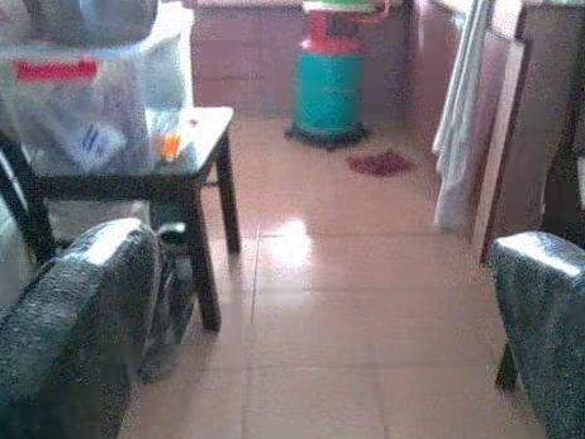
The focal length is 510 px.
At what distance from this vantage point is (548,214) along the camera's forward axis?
848 mm

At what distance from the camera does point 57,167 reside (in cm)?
100.8

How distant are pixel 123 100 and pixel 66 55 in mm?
114

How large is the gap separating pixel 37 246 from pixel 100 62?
0.445 meters

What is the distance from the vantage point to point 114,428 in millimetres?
79

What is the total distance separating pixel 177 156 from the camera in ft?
3.495

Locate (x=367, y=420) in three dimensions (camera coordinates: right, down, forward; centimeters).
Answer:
(14.7, 39.3, 98.6)

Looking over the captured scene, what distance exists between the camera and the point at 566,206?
0.868 m

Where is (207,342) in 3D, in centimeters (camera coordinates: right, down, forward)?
(-20.0, 28.8, 119.7)

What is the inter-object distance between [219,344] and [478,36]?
3.274 ft

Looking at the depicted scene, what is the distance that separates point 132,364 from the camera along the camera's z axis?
3.29 inches

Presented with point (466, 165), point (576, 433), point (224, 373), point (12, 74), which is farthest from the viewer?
point (466, 165)

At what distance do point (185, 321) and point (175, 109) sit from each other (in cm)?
49.4

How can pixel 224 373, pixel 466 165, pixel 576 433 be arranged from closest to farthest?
pixel 576 433
pixel 224 373
pixel 466 165

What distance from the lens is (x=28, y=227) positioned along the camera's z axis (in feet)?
3.518

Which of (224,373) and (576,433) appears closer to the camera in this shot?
(576,433)

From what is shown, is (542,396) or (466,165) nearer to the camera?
(542,396)

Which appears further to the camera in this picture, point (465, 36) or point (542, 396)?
point (465, 36)

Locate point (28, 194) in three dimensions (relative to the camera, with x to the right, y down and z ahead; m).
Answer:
(-0.531, -0.051, 1.042)

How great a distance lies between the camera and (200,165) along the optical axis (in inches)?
40.46

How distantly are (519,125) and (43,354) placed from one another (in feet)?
4.341

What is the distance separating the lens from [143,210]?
1.246m
